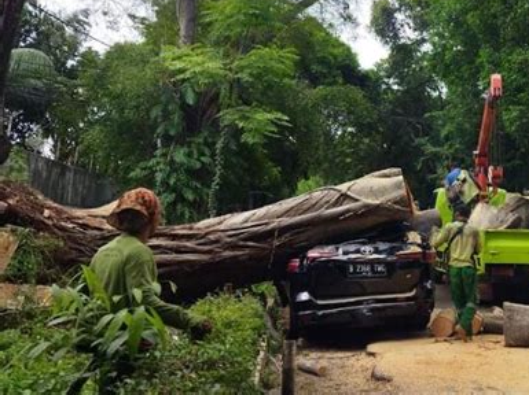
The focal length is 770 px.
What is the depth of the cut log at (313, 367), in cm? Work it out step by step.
Edges: (296, 364), (326, 372)
Real size ≈ 32.2 cm
Size in the image = √((326 − 296)² + (372 − 364)²) = 31 px
Depth = focal length × real size ÷ size in the image = 770 × 32.2 ÷ 31 = 799.8 cm
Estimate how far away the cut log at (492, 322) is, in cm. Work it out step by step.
Edges: (492, 307), (492, 334)
Real size ≈ 34.8 cm
Size in the image = 334 − 307 = 27 px
Depth = focal length × real size ÷ size in the image = 770 × 34.8 ÷ 27 = 992.4 cm
